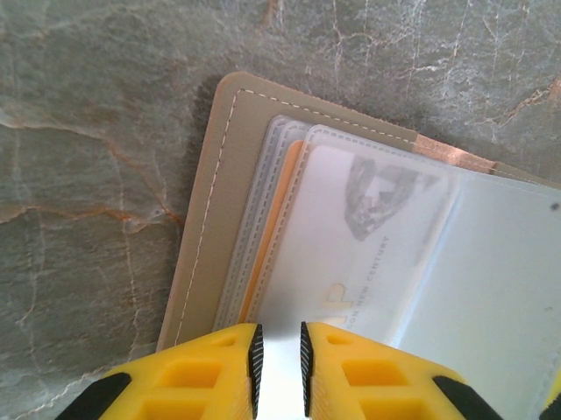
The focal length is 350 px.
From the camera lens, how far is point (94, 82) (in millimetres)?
68

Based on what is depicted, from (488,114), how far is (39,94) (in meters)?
0.132

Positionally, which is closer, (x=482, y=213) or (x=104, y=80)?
(x=104, y=80)

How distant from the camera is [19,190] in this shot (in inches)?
2.68

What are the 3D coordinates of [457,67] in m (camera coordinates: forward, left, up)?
(0.107, -0.057, 0.045)

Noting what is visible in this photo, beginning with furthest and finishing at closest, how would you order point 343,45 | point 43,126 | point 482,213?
point 482,213 > point 343,45 > point 43,126

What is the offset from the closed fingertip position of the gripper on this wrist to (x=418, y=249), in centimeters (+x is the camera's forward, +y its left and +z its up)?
(1.9, -4.5, 2.2)

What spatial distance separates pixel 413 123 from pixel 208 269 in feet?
0.247

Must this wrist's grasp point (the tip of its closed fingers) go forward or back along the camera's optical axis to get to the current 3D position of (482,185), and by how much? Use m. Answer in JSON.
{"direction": "forward", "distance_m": 0.025}

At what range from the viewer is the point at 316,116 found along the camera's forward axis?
89mm

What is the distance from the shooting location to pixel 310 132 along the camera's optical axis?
3.38 inches

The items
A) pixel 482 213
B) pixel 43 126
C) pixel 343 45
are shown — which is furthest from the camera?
pixel 482 213

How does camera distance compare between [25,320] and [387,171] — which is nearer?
[25,320]

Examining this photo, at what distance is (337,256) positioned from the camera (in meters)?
0.098

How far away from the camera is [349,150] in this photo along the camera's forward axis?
0.090 metres

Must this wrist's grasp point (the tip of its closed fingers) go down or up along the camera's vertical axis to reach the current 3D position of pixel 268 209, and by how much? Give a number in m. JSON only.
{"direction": "up", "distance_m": 0.035}

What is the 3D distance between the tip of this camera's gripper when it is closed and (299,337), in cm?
1.0

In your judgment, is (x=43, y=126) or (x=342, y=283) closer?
(x=43, y=126)

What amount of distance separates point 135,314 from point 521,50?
14.7 cm

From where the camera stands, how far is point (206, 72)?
0.249 ft

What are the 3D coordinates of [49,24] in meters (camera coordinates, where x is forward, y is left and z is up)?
(0.062, 0.041, 0.034)

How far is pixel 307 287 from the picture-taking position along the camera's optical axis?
97 millimetres

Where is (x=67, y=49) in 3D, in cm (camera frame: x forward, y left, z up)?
(6.4, 3.9, 3.0)

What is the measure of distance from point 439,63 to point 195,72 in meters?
0.074

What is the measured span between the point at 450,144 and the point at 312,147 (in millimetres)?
60

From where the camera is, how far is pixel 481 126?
4.74 inches
